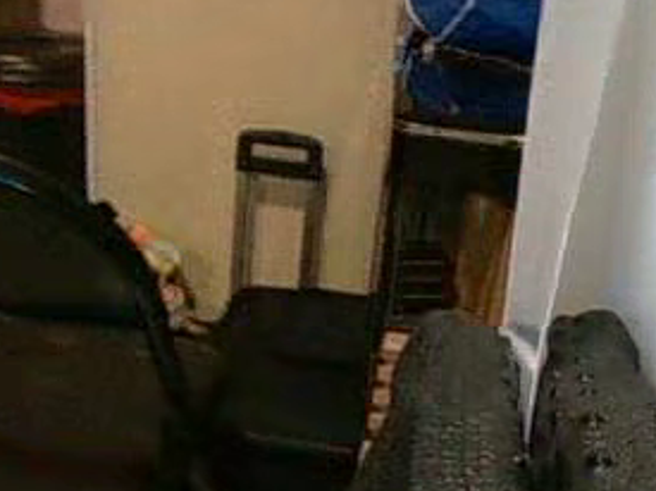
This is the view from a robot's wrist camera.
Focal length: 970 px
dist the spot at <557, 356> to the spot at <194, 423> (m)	0.807
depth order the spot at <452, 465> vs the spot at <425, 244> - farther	spot at <425, 244>
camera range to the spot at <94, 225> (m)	0.679
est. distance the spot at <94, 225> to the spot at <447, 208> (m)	0.383
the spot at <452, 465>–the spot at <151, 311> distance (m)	0.695
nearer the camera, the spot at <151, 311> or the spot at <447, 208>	spot at <151, 311>
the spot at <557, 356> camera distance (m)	0.082
